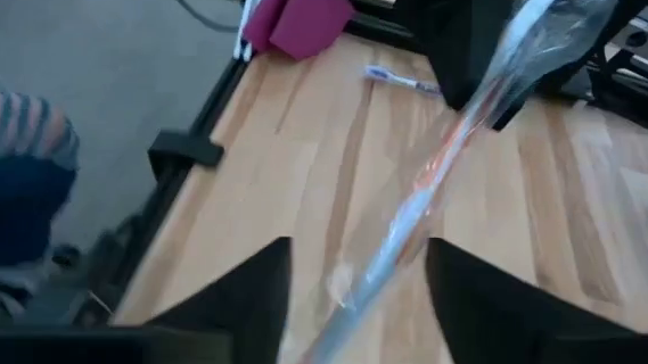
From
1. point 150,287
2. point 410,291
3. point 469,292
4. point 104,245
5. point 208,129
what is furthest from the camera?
point 208,129

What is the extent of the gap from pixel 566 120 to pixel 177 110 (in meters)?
1.336

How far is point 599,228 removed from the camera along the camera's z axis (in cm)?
37.4

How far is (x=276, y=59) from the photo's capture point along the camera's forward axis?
16.98 inches

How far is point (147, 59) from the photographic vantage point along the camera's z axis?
5.182 feet

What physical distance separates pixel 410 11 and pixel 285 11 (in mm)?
276

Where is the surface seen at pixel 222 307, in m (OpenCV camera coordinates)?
(-0.018, 0.022, 0.064)

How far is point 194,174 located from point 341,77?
8.20 inches

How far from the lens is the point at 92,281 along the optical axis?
8.74 inches

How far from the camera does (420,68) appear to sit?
47.3 centimetres

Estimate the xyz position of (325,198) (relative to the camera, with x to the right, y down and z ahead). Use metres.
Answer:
(0.001, 0.015, 0.334)

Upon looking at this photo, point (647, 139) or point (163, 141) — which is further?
point (647, 139)

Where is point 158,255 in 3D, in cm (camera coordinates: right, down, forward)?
(-12.4, 5.5, 27.7)

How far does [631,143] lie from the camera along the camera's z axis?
18.31 inches

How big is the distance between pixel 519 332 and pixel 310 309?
0.228 m

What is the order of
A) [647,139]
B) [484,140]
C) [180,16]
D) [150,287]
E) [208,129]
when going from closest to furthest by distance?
1. [150,287]
2. [208,129]
3. [484,140]
4. [647,139]
5. [180,16]

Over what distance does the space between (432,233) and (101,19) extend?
1894 millimetres

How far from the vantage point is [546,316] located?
0.201 ft

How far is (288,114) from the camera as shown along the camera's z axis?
385mm

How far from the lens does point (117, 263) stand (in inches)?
10.27

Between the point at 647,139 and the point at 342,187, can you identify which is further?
the point at 647,139

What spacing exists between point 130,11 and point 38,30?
1.250 ft

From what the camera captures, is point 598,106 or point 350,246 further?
point 598,106
